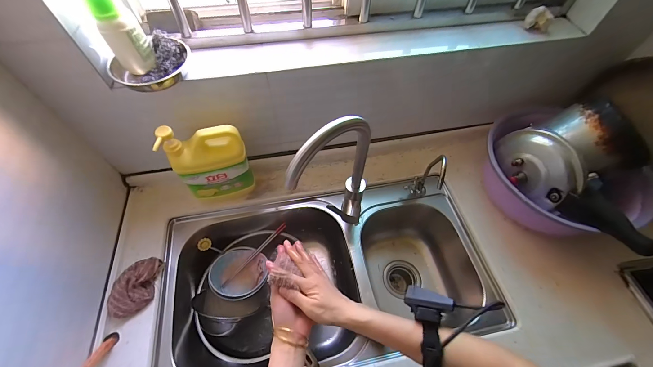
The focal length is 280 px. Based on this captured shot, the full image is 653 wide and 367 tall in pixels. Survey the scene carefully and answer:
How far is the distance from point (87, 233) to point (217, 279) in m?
0.298

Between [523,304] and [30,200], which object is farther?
[523,304]

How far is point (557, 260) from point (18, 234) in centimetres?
101.9

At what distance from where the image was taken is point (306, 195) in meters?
0.731

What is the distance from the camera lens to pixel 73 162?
53.7 cm

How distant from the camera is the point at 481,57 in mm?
752

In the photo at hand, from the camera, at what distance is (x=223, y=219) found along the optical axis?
71.9 cm

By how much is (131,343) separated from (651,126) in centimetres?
121.2

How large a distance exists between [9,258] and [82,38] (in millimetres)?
353

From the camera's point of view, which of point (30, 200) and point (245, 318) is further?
point (245, 318)

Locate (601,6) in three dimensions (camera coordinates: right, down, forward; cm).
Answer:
(57.0, -36.6, 57.2)

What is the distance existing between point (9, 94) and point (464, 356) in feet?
2.522

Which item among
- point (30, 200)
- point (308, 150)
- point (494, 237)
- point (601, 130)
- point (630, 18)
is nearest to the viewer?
point (308, 150)

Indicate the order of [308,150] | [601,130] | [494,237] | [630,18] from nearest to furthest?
[308,150]
[601,130]
[494,237]
[630,18]

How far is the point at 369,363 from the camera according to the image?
53.6 cm

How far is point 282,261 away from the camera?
0.475 m

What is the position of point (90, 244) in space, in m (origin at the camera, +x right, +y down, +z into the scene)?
(-0.473, 0.123, 0.554)

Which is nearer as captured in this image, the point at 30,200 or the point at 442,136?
the point at 30,200

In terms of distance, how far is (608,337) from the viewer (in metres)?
0.552

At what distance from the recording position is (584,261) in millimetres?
627

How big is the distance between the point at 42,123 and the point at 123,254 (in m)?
0.297

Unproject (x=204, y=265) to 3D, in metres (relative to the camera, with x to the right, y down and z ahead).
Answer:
(-0.329, 0.222, 0.747)

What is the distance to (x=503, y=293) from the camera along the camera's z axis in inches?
23.89
